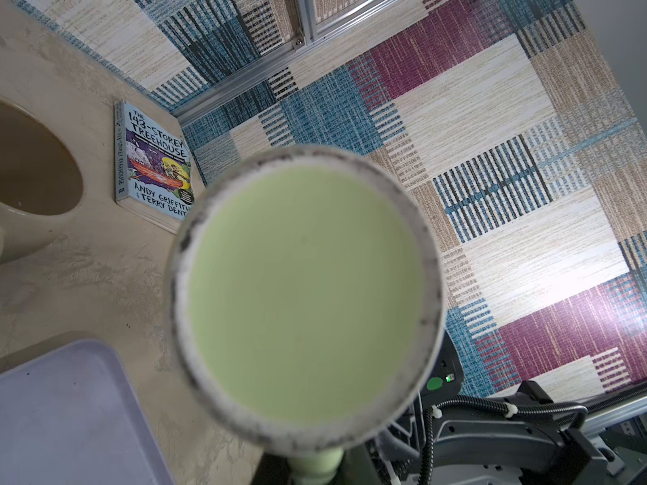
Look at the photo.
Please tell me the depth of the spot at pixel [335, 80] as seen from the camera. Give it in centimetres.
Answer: Approx. 66.7 cm
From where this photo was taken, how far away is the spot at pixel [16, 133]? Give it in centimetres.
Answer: Approx. 19.0 cm
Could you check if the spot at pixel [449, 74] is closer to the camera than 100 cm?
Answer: Yes
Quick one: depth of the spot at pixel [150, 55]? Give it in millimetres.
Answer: Approx. 511 mm
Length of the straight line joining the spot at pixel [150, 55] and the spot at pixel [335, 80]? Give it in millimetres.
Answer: Approx. 401 mm
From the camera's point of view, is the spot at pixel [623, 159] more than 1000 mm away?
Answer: No
